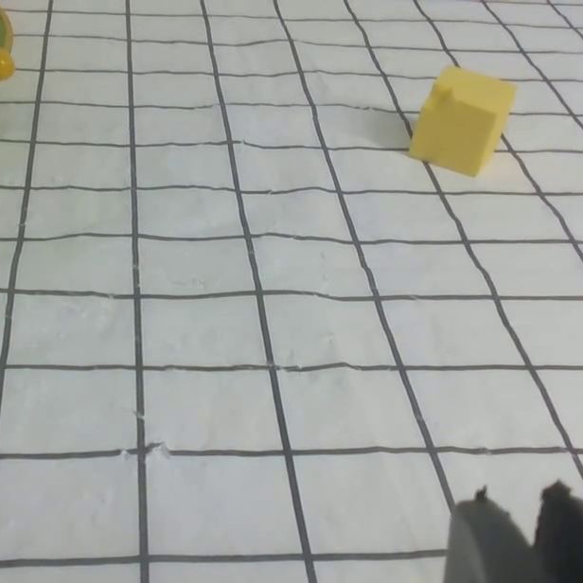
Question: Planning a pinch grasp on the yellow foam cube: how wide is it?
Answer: 38 mm

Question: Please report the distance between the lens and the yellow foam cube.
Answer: 398 mm

